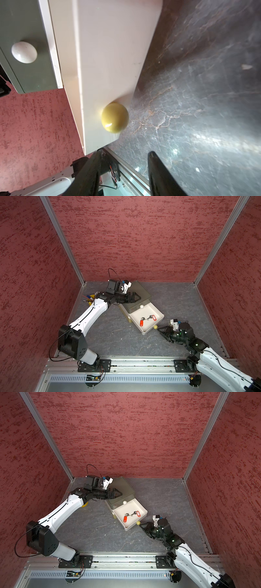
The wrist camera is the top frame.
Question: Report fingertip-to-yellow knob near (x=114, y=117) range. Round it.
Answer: 0.03 meters.

